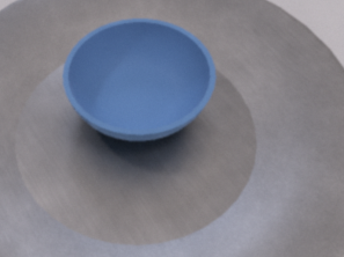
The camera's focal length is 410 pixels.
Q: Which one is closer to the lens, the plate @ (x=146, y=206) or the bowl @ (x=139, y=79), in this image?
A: plate
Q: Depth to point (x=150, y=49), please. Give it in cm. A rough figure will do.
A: 26
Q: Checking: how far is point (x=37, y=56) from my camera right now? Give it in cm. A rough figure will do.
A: 26
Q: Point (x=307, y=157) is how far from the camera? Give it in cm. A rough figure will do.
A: 22
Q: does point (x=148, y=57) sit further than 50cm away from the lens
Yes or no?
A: No.
